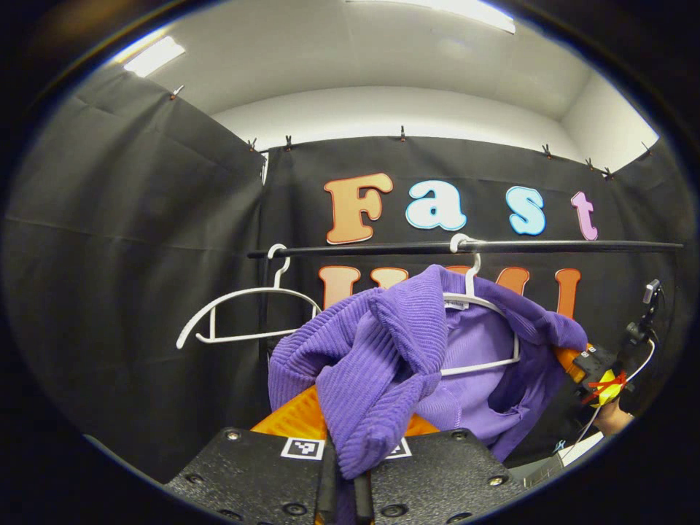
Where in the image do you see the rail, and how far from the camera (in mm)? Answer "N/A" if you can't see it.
(465, 247), 269 millimeters
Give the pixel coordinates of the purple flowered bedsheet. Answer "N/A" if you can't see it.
N/A
